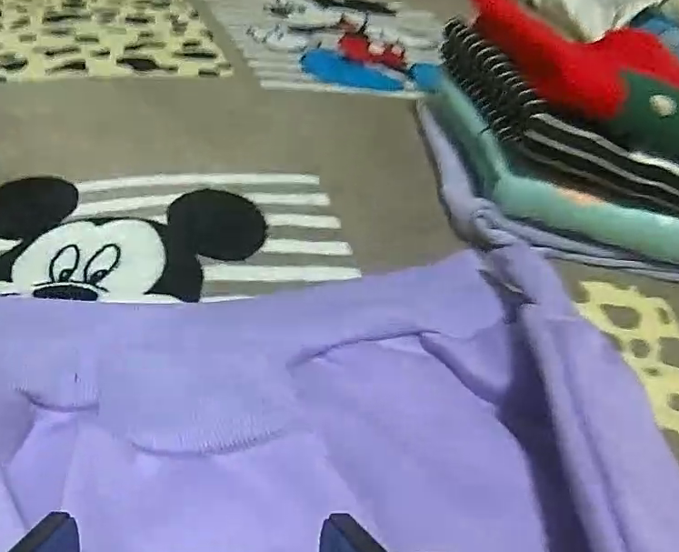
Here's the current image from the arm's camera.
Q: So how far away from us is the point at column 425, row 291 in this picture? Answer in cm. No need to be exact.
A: The point at column 425, row 291 sits about 34 cm away.
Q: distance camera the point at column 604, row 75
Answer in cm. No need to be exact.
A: 38 cm or so.
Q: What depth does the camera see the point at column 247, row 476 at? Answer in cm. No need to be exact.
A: Maybe 24 cm.
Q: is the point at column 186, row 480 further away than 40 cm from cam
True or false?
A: false
